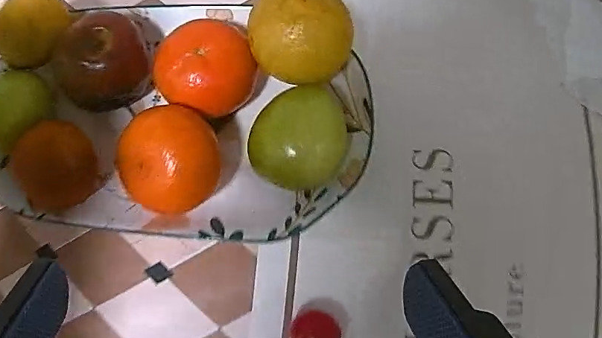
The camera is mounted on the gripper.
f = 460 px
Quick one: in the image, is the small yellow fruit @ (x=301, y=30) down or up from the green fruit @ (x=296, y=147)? Up
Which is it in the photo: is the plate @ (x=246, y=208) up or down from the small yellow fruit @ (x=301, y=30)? Down
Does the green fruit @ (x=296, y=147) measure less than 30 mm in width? No
